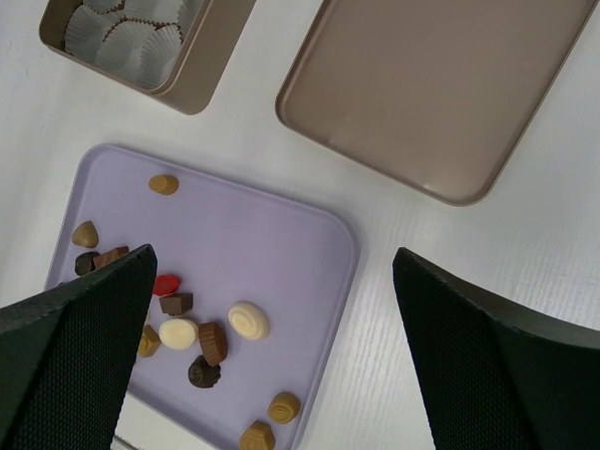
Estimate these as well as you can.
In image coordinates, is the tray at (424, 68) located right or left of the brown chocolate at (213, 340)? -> right
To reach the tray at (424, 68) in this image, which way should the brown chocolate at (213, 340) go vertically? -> up
